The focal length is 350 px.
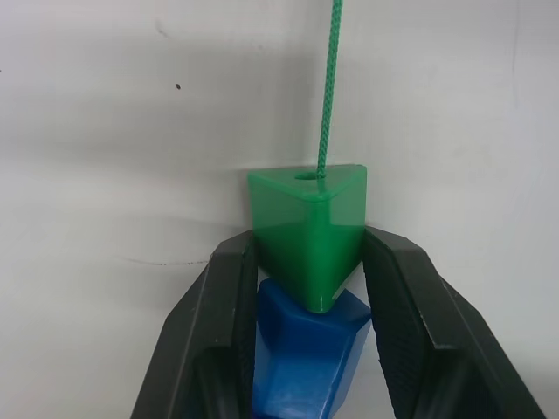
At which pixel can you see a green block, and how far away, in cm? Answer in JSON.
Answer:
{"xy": [307, 229], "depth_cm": 7.6}

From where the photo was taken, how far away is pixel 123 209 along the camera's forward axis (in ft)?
0.342

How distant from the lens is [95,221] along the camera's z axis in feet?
0.346

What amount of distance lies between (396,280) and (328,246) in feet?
0.054

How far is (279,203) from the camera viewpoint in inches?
3.26

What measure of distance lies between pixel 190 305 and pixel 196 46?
0.069 m

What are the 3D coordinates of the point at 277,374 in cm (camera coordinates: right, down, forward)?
(-0.1, 4.3, 8.9)

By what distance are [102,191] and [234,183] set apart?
40 mm

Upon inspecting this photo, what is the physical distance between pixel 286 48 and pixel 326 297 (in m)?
0.067

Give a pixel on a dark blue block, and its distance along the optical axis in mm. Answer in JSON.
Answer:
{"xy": [306, 353], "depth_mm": 88}

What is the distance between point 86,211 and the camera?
105mm

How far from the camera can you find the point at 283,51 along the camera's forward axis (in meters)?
0.093

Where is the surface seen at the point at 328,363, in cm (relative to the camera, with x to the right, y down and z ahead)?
(1.2, 4.0, 8.9)

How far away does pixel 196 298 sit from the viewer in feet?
0.222

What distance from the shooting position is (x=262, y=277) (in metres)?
0.101

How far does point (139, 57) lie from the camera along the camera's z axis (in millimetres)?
94
